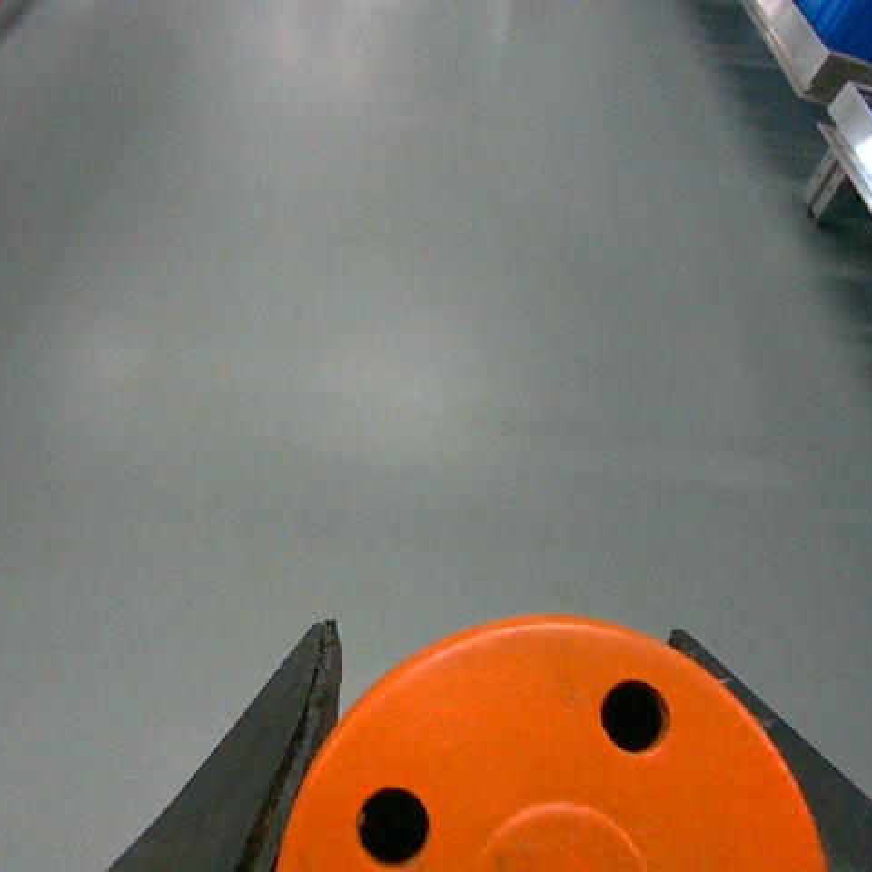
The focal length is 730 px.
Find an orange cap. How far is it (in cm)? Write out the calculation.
Position in the image: (533, 743)
Edges: (326, 744), (772, 744)
Apparent span = 772 − 326 = 446 px
Real span ≈ 4.1 cm
Distance = focal length × real span ÷ apparent span = 730 × 4.1 ÷ 446 = 6.7 cm
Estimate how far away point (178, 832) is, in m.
0.063
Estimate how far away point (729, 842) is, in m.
0.067
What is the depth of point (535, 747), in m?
0.062
